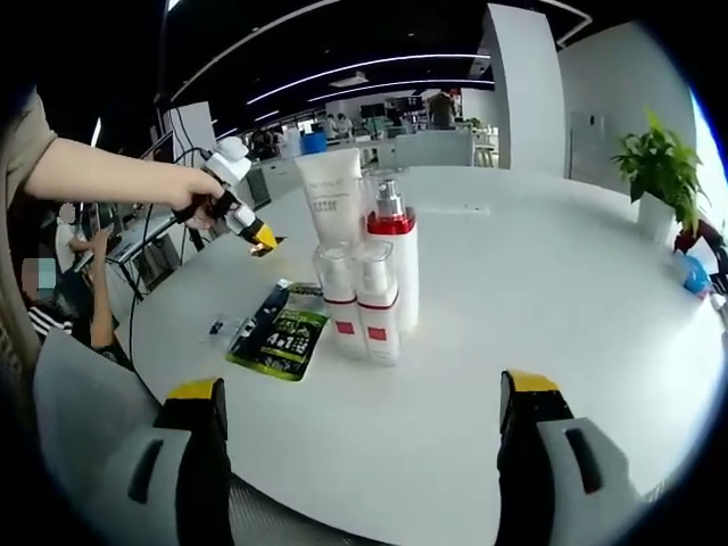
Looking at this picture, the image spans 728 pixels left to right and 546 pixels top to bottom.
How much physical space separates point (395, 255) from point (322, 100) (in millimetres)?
5836

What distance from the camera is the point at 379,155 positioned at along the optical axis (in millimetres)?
2230

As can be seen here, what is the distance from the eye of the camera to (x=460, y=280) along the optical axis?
1.011 feet

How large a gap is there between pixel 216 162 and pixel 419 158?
1068 mm

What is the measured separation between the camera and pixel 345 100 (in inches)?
178.94

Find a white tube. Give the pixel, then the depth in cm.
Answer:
[330,196], 19.5 cm

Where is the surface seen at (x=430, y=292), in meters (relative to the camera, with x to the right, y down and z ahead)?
(0.087, 0.027, 0.297)

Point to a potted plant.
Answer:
(660, 176)

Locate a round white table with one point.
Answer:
[546, 296]

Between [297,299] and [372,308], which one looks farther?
[297,299]

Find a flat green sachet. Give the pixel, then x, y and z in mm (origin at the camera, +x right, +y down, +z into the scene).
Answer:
[282, 336], at (-94, 75, 264)

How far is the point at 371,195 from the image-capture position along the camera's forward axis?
0.610 ft

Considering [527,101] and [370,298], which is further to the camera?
[527,101]

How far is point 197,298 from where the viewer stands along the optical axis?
37.1 cm

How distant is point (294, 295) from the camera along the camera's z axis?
1.080 feet

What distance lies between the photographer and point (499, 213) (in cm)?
47.8

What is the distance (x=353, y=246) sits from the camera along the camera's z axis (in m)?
0.180

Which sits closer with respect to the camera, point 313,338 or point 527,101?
point 313,338

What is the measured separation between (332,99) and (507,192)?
18.448ft

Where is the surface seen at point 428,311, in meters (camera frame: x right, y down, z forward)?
(0.077, 0.046, 0.272)

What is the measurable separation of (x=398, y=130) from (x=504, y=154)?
2054 millimetres
